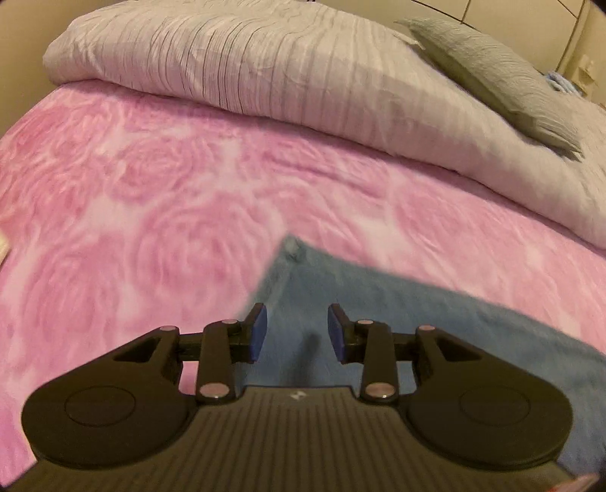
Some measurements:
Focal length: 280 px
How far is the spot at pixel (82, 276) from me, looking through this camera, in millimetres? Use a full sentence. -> From the lens, the spot at pixel (82, 276) is about 187 mm away.
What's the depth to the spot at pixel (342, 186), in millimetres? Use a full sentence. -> The spot at pixel (342, 186) lies at roughly 281 mm from the camera.
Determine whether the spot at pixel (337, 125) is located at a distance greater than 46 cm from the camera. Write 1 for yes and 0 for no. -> 0
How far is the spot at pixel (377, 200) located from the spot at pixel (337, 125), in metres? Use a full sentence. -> The straight-line distance between the spot at pixel (377, 200) and the spot at pixel (337, 125) is 0.103 m.
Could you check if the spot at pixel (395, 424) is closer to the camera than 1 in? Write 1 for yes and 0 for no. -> 0
